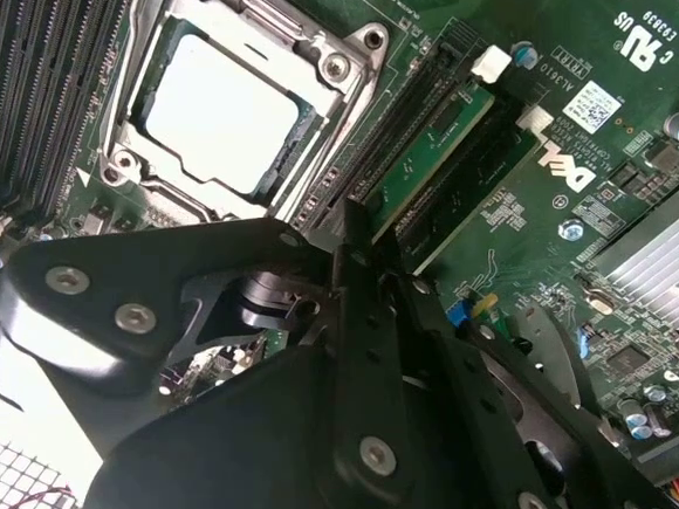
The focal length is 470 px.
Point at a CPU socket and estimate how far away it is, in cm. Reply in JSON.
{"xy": [238, 100], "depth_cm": 14.9}
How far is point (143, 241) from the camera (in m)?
0.091
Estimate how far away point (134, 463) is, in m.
0.057
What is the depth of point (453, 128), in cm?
13.5
